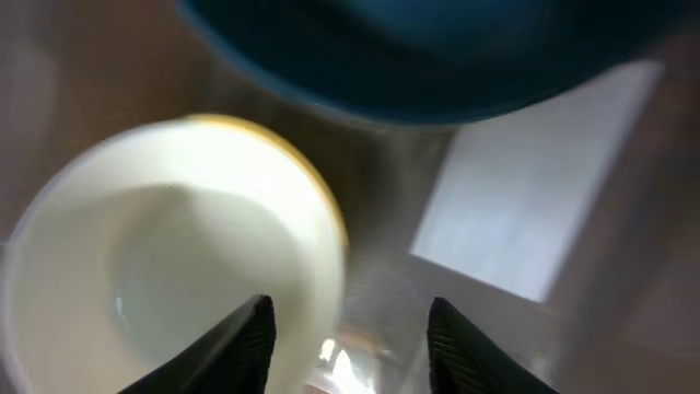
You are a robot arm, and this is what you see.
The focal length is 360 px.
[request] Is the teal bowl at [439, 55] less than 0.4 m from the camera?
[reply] Yes
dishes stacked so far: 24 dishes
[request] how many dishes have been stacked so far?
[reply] 24 dishes have been stacked so far.
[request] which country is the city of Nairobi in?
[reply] Kenya
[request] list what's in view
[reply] A cream bowl-like dish, a dark teal dish, a flat white rectangular thing and two black gripper fingers.
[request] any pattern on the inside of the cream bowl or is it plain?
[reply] plain, no pattern
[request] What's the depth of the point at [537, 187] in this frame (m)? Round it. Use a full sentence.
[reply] From the lens, the point at [537, 187] is about 0.18 m away.
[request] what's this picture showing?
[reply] A blurry close-up from a gripper camera, with two black fingertips at the bottom edge, a pale round dish on the left and a dark blue-teal one at the top.
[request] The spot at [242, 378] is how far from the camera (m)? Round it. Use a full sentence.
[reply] In camera coordinates, the spot at [242, 378] has a depth of 0.07 m.
